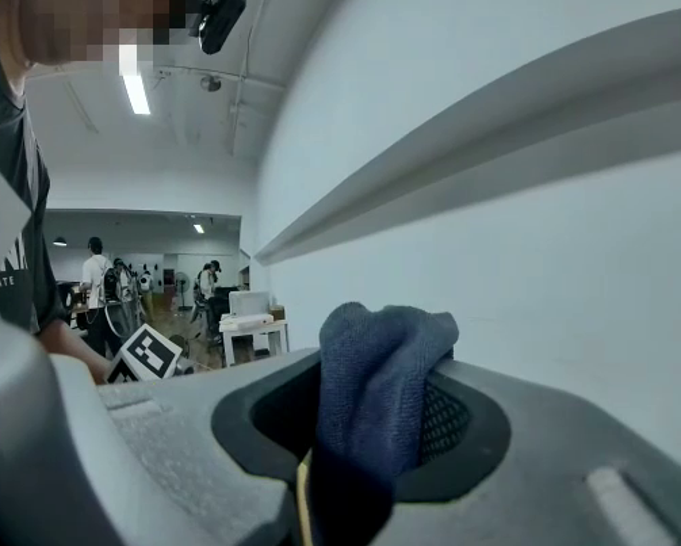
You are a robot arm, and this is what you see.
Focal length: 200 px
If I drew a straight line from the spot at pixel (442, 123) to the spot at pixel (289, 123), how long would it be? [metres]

1.420

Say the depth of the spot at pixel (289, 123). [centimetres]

131.4

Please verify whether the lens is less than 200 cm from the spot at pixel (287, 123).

yes

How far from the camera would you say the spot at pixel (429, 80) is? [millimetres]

297

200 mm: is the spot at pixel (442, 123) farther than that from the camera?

yes

